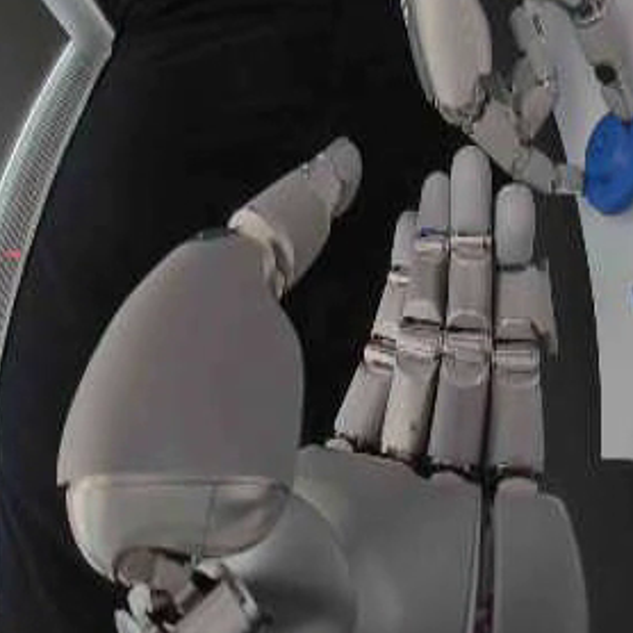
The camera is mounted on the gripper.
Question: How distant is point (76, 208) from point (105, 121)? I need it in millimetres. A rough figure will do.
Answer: 345

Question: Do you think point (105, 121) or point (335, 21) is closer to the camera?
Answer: point (335, 21)

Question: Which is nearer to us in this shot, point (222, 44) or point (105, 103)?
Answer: point (222, 44)

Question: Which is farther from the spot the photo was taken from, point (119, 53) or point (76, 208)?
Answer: point (119, 53)

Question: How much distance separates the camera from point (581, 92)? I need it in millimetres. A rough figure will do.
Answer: 171

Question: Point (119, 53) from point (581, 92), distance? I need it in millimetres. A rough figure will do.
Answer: 1847

